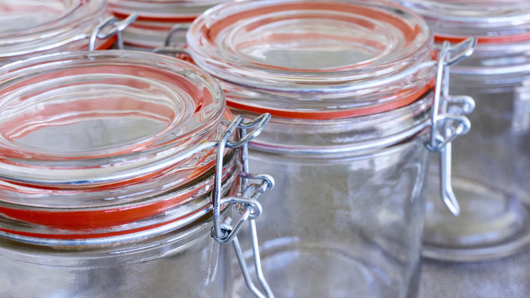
**Determine the length of the metal bail clamp at 448,115.**
roughly 6.0 centimetres

